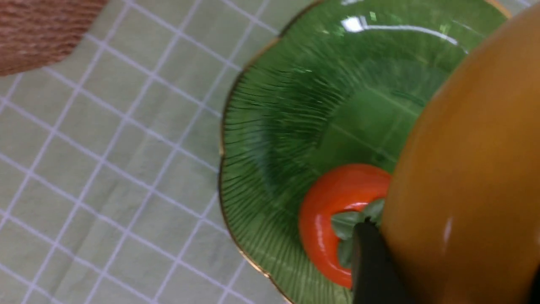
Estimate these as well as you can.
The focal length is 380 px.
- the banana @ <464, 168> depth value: 8.6 centimetres
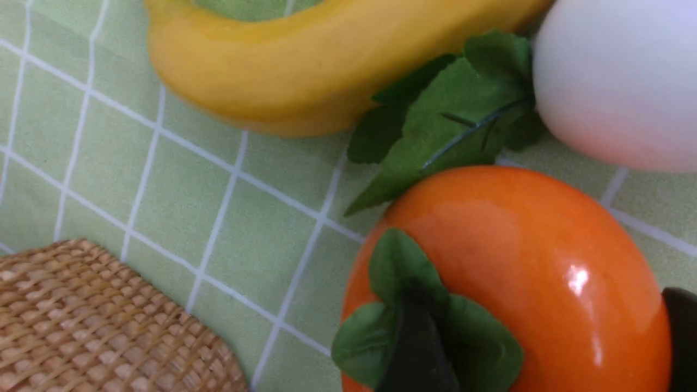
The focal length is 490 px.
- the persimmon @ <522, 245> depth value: 9.3 centimetres
